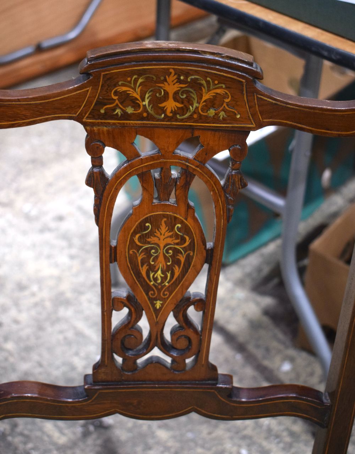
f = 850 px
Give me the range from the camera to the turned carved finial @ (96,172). That's 80 cm.
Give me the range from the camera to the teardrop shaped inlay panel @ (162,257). That's 85 cm.
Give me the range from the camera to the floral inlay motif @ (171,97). That's 75 cm.
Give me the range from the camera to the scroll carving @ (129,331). That's 90 cm.
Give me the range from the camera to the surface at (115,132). That's 77 cm.
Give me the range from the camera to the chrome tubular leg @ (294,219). That's 132 cm.
